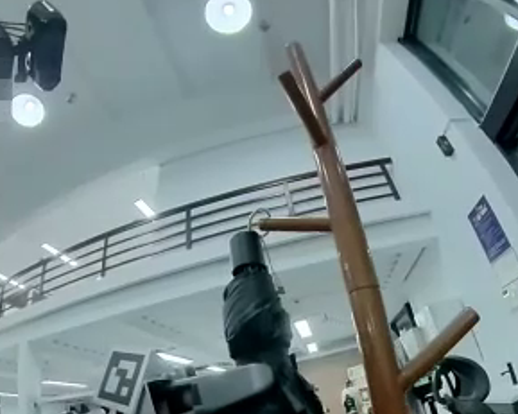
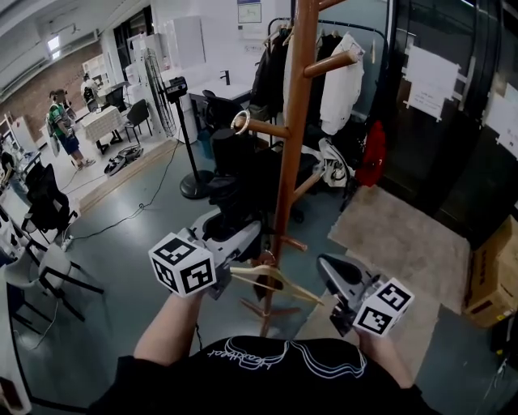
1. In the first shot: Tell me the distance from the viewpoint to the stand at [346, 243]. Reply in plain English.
The stand at [346, 243] appears at a camera distance of 25cm.
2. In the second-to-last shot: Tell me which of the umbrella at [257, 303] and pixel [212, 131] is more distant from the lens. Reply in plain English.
Of the umbrella at [257, 303] and pixel [212, 131], the camera is farther from pixel [212, 131].
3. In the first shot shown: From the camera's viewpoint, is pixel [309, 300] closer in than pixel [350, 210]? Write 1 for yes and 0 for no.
0
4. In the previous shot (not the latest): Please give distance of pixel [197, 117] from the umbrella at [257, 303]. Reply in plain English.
The distance of pixel [197, 117] from the umbrella at [257, 303] is about 422cm.
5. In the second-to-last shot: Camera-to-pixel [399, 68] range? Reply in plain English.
From where the picture was taken, pixel [399, 68] is about 259cm away.
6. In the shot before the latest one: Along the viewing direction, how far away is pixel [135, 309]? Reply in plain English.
From the lens, pixel [135, 309] is about 270cm away.
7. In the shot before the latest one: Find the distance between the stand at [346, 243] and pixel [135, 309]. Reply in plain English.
Pixel [135, 309] lies at a distance from the stand at [346, 243] of about 299cm.
